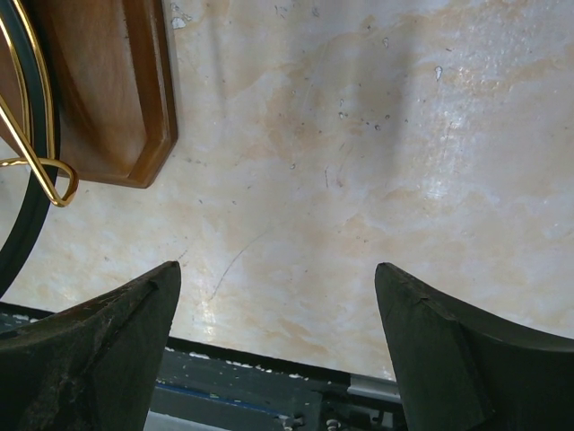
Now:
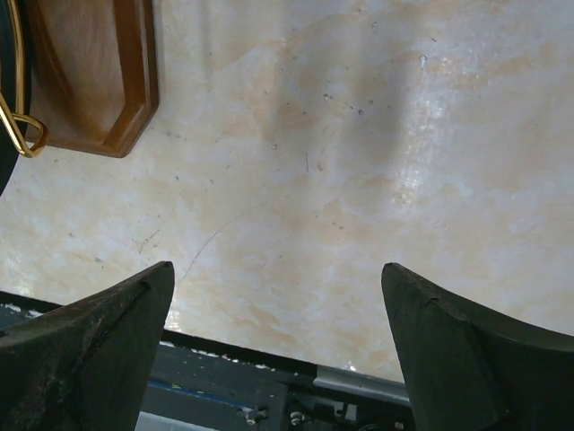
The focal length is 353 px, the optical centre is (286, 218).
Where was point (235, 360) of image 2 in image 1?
[269, 370]
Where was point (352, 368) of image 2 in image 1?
[386, 376]
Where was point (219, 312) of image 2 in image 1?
[250, 326]
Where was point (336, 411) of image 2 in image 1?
[372, 419]
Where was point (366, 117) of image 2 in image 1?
[383, 131]
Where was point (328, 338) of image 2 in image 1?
[359, 348]
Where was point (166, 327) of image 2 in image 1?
[200, 339]
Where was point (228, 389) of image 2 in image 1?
[263, 398]
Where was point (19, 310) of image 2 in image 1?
hidden
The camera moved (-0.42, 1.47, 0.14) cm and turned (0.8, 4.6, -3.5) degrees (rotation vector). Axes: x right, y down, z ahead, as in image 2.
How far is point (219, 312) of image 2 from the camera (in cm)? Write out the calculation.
Same point in image 1: (250, 326)
Lens distortion: small
Without the rotation = (250, 326) rotated by (-0.8, -4.6, 3.5) degrees = (214, 329)
Shift in y = 329 − 312 = 17 px
Pixels from centre = 329 − 218 = 111 px
Depth = (focal length × move down − pixels from centre × move ahead) ÷ shift = (353 × 1.47 − 111 × 0.14) ÷ 17 = (518.91 − 15.54) ÷ 17 = 503.37 ÷ 17 = 29.6 cm
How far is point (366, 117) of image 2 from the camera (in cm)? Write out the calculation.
Same point in image 1: (383, 131)
Lens distortion: small
Without the rotation = (383, 131) rotated by (-0.8, -4.6, 3.5) degrees = (358, 143)
Shift in y = 143 − 117 = 26 px
Pixels from centre = 143 − 218 = -75 px
Depth = (focal length × move down − pixels from centre × move ahead) ÷ shift = (353 × 1.47 − (-75) × 0.14) ÷ 26 = (518.91 − (-10.5)) ÷ 26 = 529.41 ÷ 26 = 20.4 cm
